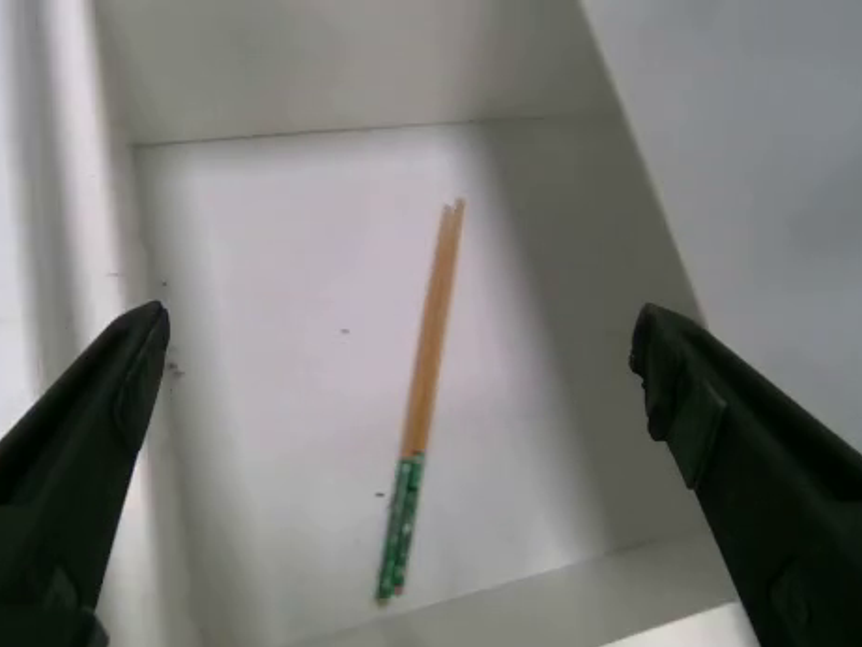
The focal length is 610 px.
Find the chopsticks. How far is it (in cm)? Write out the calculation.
Location: (419, 404)
Endpoints: (388, 600), (452, 205)
Size in the image = √((452 − 388)² + (600 − 205)²) = 400 px
Physical size ≈ 21.7 cm
Depth = focal length × physical size / size in the image = 610 × 21.7 / 400 = 33.1 cm
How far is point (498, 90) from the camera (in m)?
0.360
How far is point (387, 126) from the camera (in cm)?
36.5
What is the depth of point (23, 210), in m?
0.159
